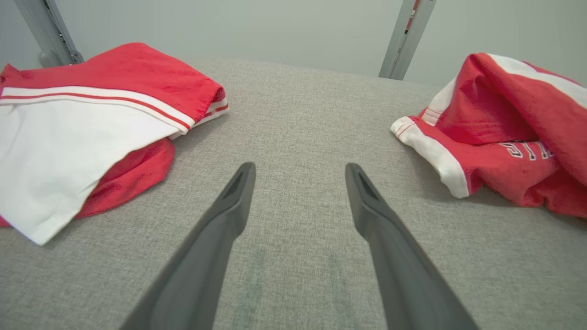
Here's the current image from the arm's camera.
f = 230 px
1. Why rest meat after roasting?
Resting lets the juices settle back into the meat, so it stays moist when cut.
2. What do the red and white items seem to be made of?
fabric
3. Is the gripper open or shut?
The gripper is open.
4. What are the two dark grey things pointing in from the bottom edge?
gripper fingers
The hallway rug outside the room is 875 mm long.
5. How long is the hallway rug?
875 mm
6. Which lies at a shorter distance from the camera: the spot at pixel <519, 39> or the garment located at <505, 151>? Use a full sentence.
In the comparison between the spot at pixel <519, 39> and the garment located at <505, 151>, the closer to the camera is the garment located at <505, 151>.
